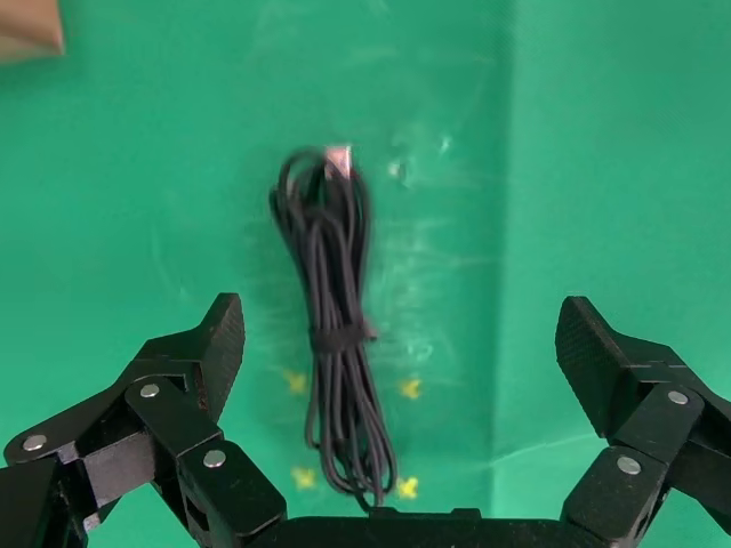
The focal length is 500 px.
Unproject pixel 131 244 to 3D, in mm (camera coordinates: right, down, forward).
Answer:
(-129, -16, 277)

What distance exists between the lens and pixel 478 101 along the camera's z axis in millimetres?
241

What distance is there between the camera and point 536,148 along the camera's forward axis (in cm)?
24.1

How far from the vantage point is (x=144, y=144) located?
0.871 feet

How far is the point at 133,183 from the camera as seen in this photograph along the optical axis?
271 mm

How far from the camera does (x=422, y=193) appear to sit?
25.2cm

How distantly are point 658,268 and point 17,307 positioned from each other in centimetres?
35.5

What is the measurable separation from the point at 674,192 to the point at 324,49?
184 millimetres

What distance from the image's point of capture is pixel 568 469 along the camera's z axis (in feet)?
0.891

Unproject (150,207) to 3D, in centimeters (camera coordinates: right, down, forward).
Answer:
(-11.7, -3.6, 27.2)

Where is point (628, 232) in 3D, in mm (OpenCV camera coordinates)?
(130, -21, 243)

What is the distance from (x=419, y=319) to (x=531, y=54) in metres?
0.141

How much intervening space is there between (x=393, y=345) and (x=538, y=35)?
0.169 metres

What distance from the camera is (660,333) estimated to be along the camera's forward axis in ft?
0.823

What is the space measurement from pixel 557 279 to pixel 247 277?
16.4 cm

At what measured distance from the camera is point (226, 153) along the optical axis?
0.856 feet

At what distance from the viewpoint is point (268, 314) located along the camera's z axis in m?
0.274

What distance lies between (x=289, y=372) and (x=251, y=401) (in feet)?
0.096
